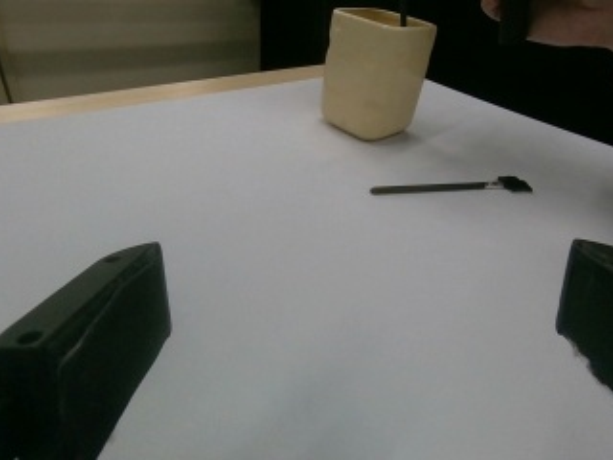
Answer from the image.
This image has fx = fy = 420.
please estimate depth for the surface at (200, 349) 0.199 metres.
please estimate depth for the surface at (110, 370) 0.071 metres.
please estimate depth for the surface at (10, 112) 0.424 metres.
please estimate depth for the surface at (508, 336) 0.229 metres.
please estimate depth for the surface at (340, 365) 0.201 metres.
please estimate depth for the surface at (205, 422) 0.171 metres.
